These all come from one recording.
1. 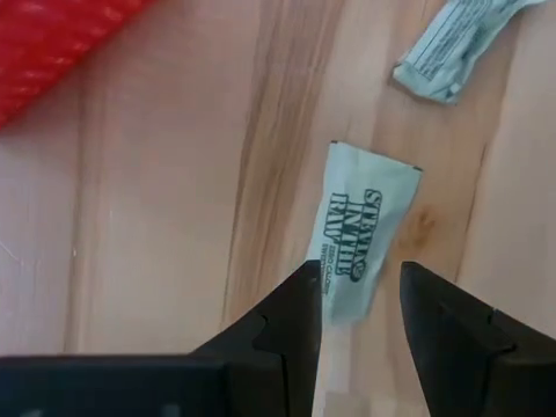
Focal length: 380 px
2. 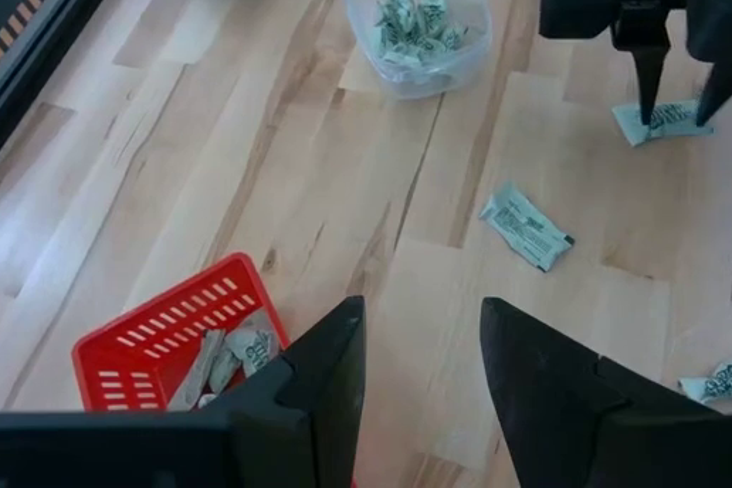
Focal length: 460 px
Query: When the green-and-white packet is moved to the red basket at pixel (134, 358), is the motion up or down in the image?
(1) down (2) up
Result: 1
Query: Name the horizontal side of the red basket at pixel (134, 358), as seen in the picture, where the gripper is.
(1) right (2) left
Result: 1
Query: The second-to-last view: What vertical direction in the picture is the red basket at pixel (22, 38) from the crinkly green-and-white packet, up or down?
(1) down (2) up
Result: 2
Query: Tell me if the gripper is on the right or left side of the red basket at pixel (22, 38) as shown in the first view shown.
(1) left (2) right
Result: 2
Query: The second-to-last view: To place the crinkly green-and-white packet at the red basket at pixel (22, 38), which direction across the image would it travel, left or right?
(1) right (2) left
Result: 2
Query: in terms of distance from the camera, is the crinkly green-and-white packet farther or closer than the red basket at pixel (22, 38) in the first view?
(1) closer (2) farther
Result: 2
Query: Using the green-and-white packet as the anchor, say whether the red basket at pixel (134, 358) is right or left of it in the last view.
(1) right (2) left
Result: 2
